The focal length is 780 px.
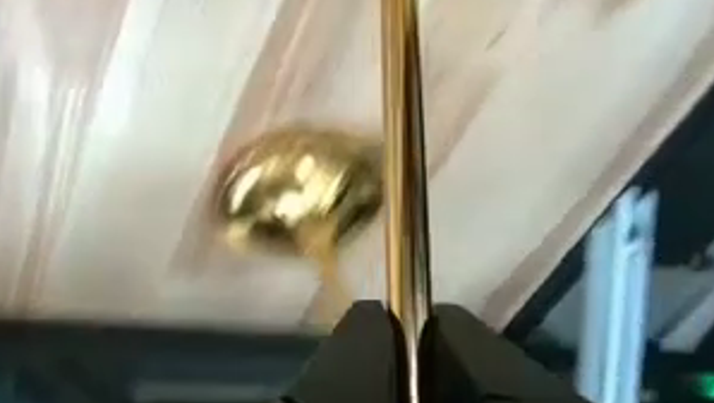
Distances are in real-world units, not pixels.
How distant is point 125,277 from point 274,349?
0.279ft

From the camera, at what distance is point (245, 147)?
30.6 cm

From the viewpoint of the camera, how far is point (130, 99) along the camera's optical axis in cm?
27.5

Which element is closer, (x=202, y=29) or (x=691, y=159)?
(x=202, y=29)

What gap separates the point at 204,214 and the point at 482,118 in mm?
127

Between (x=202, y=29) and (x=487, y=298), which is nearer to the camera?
(x=202, y=29)

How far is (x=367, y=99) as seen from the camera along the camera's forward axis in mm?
313

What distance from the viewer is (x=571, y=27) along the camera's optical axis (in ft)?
1.07

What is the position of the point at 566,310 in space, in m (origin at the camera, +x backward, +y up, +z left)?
(-0.372, -0.052, -0.099)

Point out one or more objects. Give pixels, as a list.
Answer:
- slim gold candle stick holder (396, 49)

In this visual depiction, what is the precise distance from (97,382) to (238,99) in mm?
131

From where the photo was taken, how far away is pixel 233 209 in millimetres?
321

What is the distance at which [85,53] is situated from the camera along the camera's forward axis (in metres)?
0.26

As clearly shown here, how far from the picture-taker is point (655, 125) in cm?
38.7

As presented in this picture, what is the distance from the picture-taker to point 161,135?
0.948 feet

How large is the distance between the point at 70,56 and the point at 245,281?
138 millimetres

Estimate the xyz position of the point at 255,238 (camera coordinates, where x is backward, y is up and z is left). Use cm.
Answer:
(-33.5, -1.6, 4.4)
